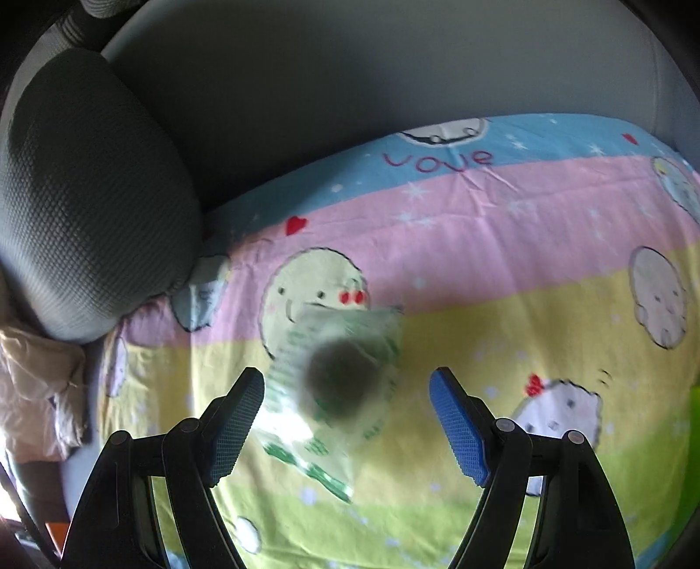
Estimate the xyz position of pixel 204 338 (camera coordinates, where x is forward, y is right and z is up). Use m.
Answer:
(0.257, -0.151, -0.041)

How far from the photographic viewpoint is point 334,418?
0.465 feet

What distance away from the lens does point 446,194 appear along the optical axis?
0.221m

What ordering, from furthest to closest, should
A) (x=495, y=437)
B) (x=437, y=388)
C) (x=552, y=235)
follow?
(x=552, y=235) > (x=437, y=388) > (x=495, y=437)

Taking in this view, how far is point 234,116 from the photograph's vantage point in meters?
0.235

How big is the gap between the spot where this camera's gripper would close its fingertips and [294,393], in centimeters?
4.2

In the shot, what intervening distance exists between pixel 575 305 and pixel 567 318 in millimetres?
13

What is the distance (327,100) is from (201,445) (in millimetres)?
307

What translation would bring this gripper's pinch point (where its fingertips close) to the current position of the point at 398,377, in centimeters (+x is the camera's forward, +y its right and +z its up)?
(4.6, 3.3, -1.6)

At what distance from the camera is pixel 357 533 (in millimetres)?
137

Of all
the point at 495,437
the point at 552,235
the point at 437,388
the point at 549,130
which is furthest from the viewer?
the point at 549,130

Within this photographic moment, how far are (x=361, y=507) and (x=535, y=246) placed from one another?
231 mm

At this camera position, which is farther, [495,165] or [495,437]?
[495,165]

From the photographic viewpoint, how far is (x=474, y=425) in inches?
2.89

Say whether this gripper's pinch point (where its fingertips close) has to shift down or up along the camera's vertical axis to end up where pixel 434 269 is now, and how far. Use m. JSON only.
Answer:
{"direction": "up", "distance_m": 0.059}

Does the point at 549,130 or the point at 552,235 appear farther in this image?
the point at 549,130

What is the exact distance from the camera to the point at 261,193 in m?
0.327

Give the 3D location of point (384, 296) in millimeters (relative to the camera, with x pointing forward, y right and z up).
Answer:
(203, 28, 3)

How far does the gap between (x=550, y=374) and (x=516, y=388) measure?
1.02 inches

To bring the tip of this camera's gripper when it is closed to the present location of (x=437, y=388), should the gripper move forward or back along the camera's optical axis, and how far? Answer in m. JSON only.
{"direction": "back", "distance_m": 0.023}

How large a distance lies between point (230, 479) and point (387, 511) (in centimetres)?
14.2

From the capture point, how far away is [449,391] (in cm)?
9.4

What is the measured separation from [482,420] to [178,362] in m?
0.292

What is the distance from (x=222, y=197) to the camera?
1.052ft

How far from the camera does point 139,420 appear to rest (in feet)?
0.739

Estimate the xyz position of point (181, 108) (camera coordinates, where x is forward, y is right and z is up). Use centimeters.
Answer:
(21.2, -19.3, 22.4)
